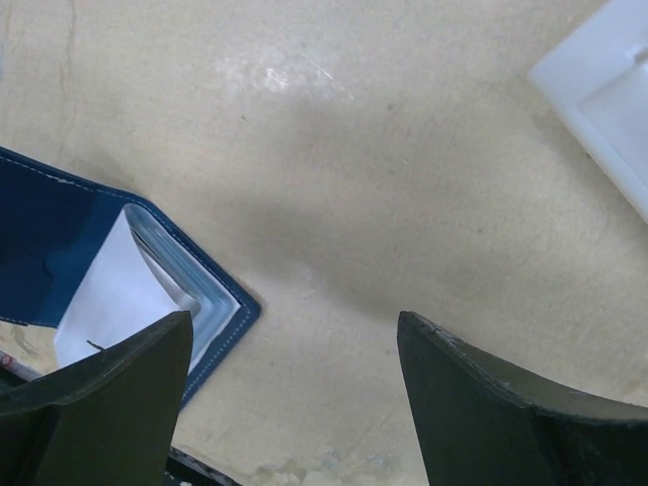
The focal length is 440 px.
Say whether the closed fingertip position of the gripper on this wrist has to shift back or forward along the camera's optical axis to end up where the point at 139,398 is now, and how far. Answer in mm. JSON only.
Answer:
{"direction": "back", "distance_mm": 51}

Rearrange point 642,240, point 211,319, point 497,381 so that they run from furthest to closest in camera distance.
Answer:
point 211,319 > point 642,240 > point 497,381

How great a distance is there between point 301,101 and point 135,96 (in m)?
0.082

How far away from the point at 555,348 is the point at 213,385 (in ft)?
0.516

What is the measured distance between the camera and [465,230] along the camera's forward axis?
16.7 centimetres

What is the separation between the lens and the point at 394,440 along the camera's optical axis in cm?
19.7

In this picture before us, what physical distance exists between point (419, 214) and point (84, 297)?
0.167 m

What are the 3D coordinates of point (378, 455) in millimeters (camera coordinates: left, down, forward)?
(-25, 97, 201)

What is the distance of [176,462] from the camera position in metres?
0.243

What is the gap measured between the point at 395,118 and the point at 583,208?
0.235 feet

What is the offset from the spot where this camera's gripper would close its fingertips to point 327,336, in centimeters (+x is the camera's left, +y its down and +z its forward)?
(-1.2, 1.3, 4.8)

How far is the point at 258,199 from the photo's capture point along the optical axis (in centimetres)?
19.0

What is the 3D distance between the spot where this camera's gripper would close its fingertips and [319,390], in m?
0.069

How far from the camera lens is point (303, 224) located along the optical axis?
7.35 inches

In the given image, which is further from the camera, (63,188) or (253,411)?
(253,411)

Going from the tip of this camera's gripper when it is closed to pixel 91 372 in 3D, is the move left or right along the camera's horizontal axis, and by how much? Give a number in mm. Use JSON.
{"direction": "left", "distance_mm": 36}

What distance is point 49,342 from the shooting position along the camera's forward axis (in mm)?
255

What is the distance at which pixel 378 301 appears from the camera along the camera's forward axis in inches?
7.24

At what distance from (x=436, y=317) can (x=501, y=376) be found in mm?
87

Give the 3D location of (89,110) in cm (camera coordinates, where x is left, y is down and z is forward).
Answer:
(11.4, -6.4, 20.7)

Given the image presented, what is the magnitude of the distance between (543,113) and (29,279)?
23.7cm

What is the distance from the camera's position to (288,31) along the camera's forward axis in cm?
17.0

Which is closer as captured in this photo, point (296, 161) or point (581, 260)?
point (581, 260)

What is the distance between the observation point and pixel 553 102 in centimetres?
12.6

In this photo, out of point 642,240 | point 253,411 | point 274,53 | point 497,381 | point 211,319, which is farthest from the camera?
point 253,411

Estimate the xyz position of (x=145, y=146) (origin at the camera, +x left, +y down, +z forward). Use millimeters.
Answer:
(84, -45, 202)
